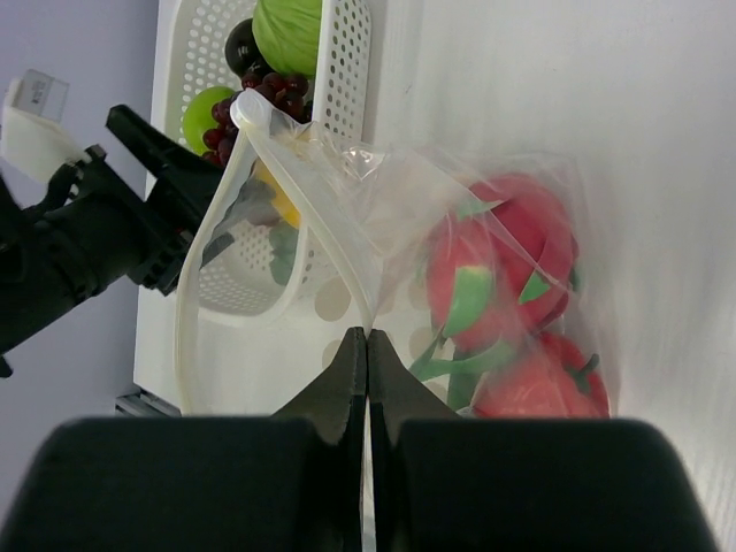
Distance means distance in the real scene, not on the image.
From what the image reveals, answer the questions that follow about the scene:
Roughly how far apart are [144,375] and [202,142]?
1.341ft

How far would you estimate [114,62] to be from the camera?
66.5 centimetres

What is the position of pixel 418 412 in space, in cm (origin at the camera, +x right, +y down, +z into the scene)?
(0.8, 2.4, 8.1)

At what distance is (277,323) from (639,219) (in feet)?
1.179

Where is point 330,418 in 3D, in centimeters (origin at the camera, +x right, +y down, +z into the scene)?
(-0.7, 2.3, 7.7)

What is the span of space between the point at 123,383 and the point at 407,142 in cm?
63.8

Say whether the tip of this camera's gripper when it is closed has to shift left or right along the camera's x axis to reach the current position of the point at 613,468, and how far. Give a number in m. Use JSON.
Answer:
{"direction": "right", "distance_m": 0.019}

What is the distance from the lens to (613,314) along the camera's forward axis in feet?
0.982

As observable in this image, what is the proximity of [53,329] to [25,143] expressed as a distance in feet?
1.524

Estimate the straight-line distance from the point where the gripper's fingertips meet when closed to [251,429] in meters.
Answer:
0.116

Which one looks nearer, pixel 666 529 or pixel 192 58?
pixel 666 529

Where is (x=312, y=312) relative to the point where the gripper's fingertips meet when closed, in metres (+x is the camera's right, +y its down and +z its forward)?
(-0.060, 0.013, 0.316)

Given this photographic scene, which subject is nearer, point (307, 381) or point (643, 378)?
point (643, 378)

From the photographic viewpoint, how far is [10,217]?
8.82 inches

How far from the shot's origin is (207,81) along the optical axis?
503mm

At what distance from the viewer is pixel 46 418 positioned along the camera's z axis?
0.661 m

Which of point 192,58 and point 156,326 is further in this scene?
point 156,326

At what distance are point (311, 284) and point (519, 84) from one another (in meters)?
0.232

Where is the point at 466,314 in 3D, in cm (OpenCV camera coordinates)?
(5.4, 1.9, 26.0)

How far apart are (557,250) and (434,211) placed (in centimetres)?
8.3

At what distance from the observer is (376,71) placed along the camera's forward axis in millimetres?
416

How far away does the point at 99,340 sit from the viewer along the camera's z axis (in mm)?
706

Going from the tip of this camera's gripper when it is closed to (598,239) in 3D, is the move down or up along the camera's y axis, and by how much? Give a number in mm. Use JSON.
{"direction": "up", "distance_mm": 47}

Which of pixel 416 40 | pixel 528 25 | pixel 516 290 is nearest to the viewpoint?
pixel 516 290

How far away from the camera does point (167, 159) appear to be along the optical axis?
11.33 inches

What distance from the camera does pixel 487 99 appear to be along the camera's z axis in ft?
1.159

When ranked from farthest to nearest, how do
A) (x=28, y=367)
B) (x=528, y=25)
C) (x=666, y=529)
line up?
(x=28, y=367), (x=528, y=25), (x=666, y=529)
